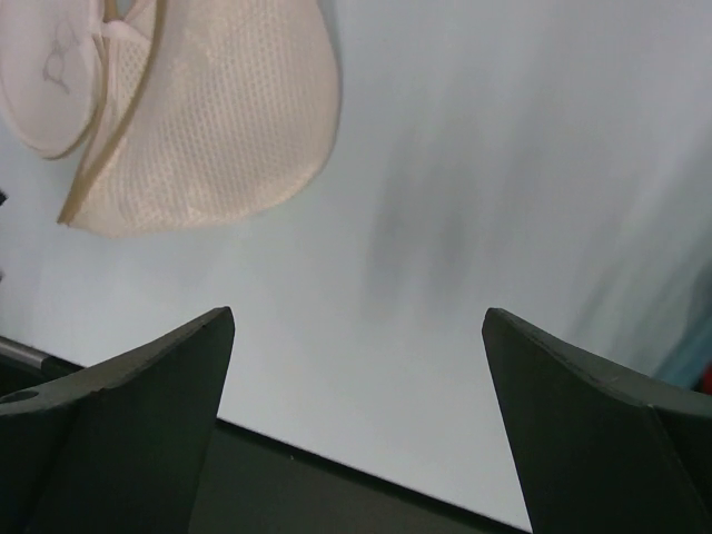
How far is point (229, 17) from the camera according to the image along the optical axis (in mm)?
314

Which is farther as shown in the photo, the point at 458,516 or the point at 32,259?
the point at 32,259

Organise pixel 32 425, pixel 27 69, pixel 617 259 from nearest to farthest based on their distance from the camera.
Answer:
pixel 32 425
pixel 617 259
pixel 27 69

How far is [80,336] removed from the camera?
0.386 metres

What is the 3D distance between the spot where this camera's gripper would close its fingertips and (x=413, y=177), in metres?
0.171

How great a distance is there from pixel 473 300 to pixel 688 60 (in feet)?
0.620

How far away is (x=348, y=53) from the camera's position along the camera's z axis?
0.299 m

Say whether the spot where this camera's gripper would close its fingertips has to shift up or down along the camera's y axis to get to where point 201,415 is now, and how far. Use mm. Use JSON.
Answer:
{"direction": "down", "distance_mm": 26}

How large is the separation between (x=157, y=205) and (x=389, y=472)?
266 mm

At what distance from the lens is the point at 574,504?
8.7 centimetres

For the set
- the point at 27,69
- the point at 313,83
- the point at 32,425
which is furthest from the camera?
the point at 27,69

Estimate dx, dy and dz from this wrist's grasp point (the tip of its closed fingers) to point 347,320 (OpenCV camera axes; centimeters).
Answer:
(-0.4, 2.5, 17.0)

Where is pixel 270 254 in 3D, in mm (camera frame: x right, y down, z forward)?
(-63, -8, 330)

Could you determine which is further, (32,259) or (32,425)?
(32,259)

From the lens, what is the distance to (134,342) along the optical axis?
0.371 metres

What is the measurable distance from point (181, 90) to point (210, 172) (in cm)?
6.3

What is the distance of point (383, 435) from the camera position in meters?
0.322

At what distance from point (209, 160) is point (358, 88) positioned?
0.124 metres

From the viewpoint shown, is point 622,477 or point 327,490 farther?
point 327,490

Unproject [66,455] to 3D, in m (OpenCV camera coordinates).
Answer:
(-0.045, 0.030, 0.067)

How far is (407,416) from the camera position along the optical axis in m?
0.316

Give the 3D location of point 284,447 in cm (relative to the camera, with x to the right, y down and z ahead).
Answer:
(-5.6, 14.7, 34.5)

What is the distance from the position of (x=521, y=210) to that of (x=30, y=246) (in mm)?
415

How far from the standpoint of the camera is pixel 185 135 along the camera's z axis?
323 mm

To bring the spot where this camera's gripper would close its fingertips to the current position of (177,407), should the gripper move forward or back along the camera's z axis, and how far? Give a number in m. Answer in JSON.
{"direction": "back", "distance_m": 0.043}

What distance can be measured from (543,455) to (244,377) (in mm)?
283

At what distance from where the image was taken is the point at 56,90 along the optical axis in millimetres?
364
